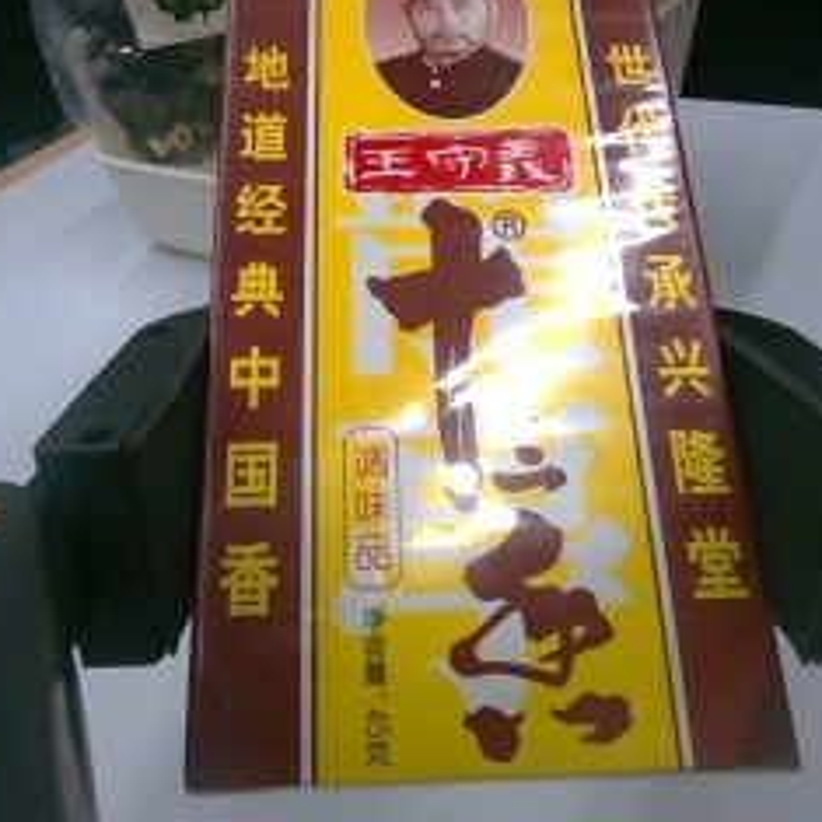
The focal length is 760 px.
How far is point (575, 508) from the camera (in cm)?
7.4
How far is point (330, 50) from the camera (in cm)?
9.2
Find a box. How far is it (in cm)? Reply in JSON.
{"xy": [480, 610], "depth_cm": 7.0}
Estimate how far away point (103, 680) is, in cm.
19.7
